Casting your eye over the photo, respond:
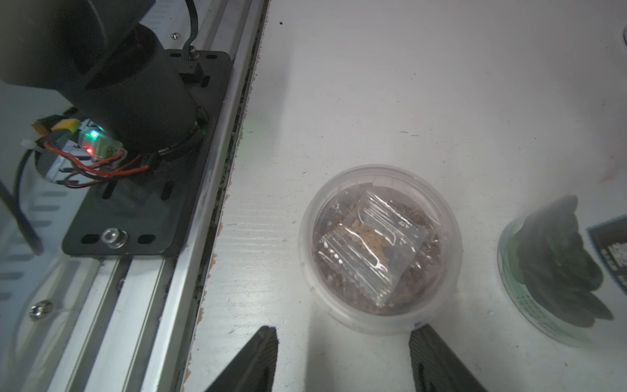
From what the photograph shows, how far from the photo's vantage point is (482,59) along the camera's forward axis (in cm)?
24.1

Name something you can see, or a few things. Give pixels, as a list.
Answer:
- short clear plastic cup [379, 251]

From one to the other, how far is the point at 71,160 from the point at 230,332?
0.14m

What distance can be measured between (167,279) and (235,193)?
6.9 cm

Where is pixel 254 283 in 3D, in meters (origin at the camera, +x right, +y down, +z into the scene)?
(-0.038, 0.054, 0.147)

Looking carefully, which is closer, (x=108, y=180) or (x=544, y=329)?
(x=544, y=329)

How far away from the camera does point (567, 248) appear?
96mm

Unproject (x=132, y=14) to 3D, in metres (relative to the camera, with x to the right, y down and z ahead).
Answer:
(-0.089, -0.083, 0.121)

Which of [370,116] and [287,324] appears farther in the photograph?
[370,116]

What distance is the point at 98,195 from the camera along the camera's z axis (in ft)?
0.53

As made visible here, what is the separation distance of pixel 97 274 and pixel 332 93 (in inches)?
8.80

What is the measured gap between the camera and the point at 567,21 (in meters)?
0.27

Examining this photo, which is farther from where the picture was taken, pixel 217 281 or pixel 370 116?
pixel 370 116

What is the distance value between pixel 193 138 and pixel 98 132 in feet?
0.17

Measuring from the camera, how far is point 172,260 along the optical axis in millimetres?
158

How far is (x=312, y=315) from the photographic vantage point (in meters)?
0.14

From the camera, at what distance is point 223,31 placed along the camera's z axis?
0.26 meters

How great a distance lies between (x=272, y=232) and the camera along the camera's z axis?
162 mm
